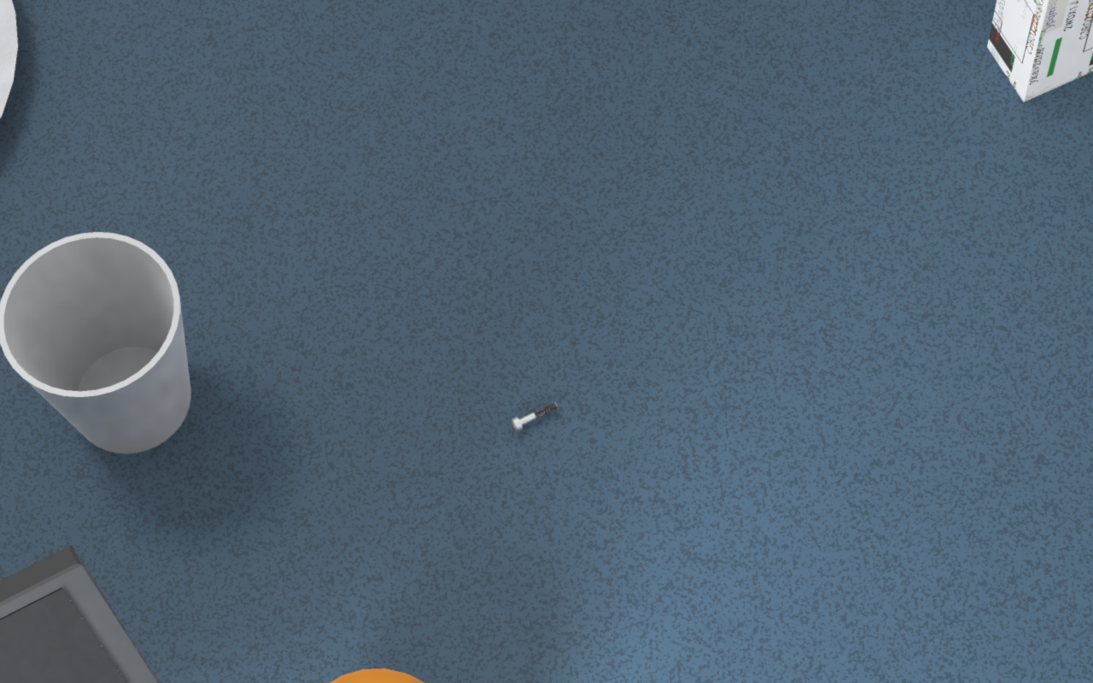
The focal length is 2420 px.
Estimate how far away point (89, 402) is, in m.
1.154
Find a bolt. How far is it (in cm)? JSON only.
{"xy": [532, 417], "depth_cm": 123.2}
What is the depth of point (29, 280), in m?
1.183
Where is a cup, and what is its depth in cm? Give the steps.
Location: (101, 338)
Endpoints: (31, 257), (186, 412)
Size in pixels = sqrt((186 - 31)^2 + (412 - 257)^2) = 219 px
True size: about 11.5 cm
Depth = focal length * true size / size in pixels = 2420 * 11.5 / 219 = 127.1 cm
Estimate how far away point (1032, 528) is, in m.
1.198
